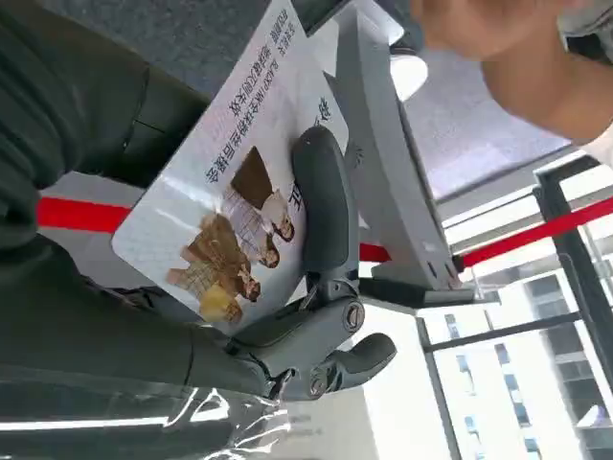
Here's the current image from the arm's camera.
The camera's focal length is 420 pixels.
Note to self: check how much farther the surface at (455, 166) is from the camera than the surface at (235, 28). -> 4.6 ft
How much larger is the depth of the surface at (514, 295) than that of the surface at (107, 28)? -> 6.6 ft
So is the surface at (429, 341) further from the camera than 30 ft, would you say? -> no
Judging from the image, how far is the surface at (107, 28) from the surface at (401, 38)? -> 3.3 ft
